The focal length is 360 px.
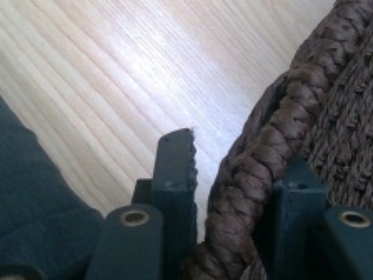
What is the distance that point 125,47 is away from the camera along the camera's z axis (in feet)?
0.746

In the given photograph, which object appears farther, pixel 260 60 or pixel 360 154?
pixel 260 60

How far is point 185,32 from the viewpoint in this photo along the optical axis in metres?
0.229

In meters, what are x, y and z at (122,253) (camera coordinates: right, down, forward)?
(-0.011, 0.020, 0.063)

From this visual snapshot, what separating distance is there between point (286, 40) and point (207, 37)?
0.162ft

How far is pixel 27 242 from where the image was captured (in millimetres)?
142

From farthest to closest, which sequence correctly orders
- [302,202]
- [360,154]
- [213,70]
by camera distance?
[213,70], [360,154], [302,202]

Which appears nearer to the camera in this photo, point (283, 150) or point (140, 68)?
point (283, 150)

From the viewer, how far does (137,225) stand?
0.233ft

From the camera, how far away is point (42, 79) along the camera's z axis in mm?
222

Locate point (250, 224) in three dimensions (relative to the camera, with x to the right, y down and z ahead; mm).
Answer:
(14, 19, 80)

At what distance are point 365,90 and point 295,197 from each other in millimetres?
151

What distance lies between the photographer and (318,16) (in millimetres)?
229

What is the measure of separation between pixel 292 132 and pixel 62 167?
0.151 m

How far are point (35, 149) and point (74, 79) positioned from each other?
65 mm

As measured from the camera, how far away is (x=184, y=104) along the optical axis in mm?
211

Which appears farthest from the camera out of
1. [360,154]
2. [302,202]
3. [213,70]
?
[213,70]

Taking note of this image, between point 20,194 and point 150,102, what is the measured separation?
9.1 cm

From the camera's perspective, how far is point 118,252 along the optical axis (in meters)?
0.063

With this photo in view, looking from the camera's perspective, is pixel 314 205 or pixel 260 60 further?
pixel 260 60

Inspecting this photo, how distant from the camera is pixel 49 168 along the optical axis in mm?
166

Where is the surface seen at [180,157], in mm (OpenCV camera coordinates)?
(-2, 5, 96)

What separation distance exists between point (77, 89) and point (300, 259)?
176 mm
